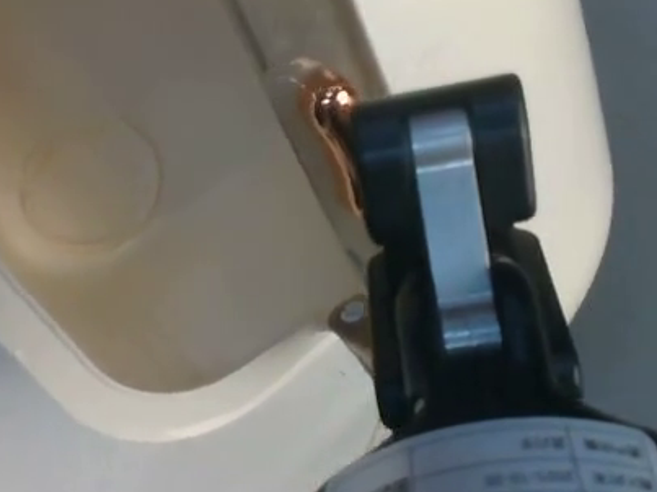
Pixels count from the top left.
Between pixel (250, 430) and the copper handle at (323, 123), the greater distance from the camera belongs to pixel (250, 430).
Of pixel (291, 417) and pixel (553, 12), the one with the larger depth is pixel (291, 417).
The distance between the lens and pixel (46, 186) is 497 millimeters.
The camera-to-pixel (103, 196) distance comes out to 514 millimeters.
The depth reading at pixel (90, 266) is 518 millimeters.
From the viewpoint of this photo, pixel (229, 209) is 533 millimeters away.
